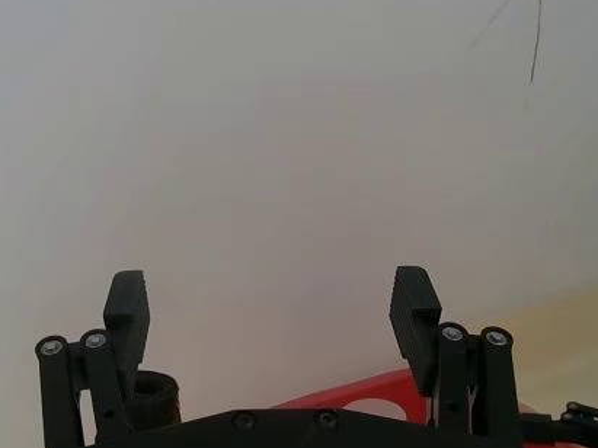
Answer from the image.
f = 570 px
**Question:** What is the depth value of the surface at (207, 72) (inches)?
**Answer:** 17.8 inches

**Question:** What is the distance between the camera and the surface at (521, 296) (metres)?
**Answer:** 0.664 metres

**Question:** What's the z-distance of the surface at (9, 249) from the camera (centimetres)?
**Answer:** 43.5 centimetres

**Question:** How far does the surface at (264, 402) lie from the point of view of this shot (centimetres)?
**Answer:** 56.4 centimetres

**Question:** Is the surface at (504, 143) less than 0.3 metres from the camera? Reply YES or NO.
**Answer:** NO

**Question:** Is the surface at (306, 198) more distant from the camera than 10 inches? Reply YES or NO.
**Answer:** YES

